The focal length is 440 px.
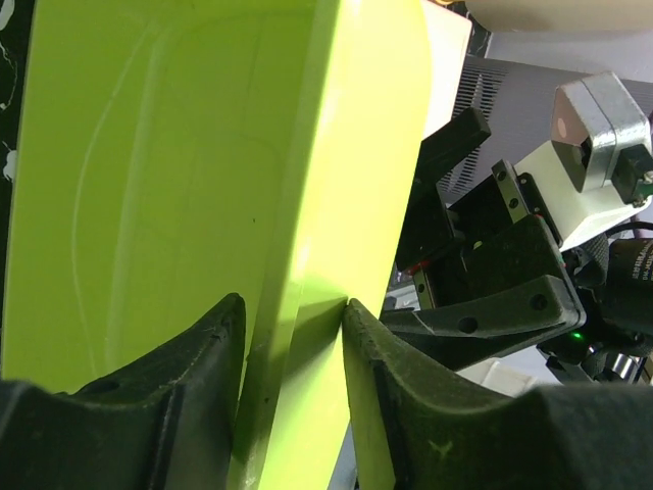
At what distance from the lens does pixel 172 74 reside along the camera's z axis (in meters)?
0.217

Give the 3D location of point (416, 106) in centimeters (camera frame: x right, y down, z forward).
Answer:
(3.2, -5.0, 16.1)

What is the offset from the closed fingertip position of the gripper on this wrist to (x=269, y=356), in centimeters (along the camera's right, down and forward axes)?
(-0.2, 0.9, -3.9)

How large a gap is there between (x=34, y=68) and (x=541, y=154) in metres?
0.265

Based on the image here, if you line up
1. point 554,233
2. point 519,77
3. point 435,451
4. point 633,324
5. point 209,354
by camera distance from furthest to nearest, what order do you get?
1. point 519,77
2. point 633,324
3. point 554,233
4. point 209,354
5. point 435,451

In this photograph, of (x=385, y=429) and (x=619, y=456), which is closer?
(x=619, y=456)

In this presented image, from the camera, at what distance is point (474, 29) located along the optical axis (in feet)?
2.433

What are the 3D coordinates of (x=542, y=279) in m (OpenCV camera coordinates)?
(0.098, 0.016, 0.207)

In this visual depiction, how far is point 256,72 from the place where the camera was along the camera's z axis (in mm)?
195

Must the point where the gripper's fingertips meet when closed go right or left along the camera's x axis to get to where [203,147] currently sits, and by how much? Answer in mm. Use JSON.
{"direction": "left", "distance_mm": 47}

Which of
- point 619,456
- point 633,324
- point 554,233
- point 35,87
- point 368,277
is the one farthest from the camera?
point 633,324

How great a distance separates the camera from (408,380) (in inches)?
3.07

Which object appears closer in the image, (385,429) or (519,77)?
(385,429)

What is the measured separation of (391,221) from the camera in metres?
0.162

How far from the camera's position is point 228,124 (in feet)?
0.663

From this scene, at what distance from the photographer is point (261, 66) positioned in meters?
0.194

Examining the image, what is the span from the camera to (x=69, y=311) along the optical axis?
23.2 cm

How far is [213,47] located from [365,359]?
17.5cm

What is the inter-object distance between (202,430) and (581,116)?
207 millimetres

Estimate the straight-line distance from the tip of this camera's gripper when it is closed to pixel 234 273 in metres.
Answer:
0.059

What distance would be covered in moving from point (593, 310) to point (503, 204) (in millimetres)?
99

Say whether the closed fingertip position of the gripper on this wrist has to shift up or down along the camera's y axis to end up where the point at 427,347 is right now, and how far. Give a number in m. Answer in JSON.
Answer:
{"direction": "down", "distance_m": 0.033}

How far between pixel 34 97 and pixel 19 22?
0.310 ft

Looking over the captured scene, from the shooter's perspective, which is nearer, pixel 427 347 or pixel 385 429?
pixel 385 429

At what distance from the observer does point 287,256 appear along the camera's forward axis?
0.351 feet

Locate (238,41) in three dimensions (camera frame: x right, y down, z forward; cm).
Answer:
(-4.1, -9.3, 20.0)

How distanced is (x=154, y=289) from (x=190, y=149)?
74mm
